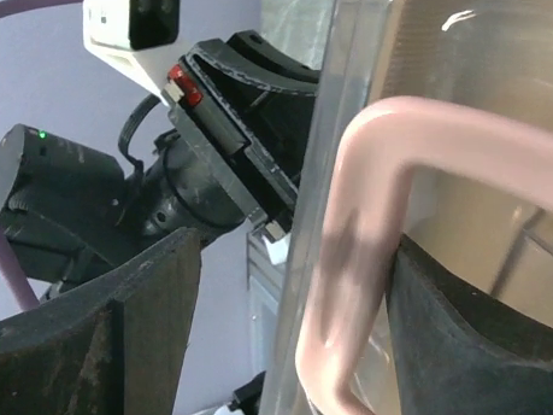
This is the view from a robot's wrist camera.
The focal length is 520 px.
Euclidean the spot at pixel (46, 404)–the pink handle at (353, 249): 76 millimetres
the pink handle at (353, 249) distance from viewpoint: 125 millimetres
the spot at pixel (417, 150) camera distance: 108 millimetres
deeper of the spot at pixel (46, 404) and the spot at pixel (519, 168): the spot at pixel (519, 168)
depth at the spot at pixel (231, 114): 241 millimetres
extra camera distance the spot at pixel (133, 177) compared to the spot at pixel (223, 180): 44 millimetres
